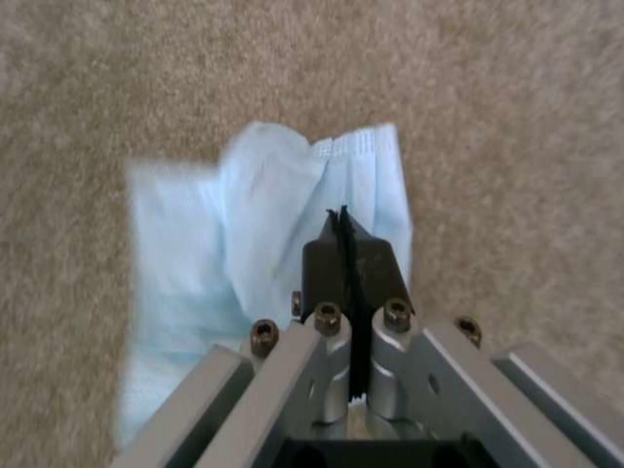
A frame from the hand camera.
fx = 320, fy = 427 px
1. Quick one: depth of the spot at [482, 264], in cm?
14.7 cm
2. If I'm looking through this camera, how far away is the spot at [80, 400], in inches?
5.9 in
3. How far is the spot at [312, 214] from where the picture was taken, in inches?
5.9 in
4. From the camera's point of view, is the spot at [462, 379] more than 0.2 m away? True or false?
false
